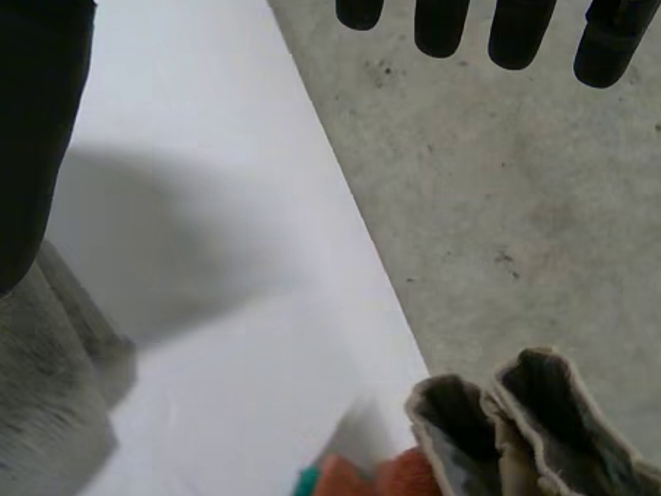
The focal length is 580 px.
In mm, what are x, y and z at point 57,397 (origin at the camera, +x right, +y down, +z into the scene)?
(-79, 43, 165)

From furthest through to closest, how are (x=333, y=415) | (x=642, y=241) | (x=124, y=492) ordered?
(x=642, y=241), (x=333, y=415), (x=124, y=492)

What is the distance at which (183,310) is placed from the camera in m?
0.235

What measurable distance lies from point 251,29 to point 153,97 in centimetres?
21.5

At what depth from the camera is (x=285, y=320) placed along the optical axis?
315mm

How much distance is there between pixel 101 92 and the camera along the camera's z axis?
242mm

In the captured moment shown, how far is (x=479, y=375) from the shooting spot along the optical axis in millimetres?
542

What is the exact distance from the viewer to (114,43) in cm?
26.8

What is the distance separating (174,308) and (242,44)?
26.9 centimetres

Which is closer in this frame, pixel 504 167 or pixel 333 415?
pixel 333 415

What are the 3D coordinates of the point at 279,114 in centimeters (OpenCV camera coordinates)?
(-4.0, -10.4, 44.9)

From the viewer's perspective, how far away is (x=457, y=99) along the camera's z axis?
1.695 feet

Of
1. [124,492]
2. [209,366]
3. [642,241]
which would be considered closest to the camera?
[124,492]

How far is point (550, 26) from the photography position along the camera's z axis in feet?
1.589

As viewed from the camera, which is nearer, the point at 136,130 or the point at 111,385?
the point at 111,385

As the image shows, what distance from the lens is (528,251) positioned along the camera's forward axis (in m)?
0.514

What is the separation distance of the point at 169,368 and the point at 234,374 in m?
0.042

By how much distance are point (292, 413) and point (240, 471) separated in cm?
5.8

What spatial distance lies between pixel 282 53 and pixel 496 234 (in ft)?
0.837

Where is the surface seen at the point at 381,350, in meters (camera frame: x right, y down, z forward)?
(0.040, 0.081, 0.449)

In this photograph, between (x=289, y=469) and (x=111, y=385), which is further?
(x=289, y=469)

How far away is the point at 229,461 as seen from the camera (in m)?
0.223

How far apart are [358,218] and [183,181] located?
0.286 metres
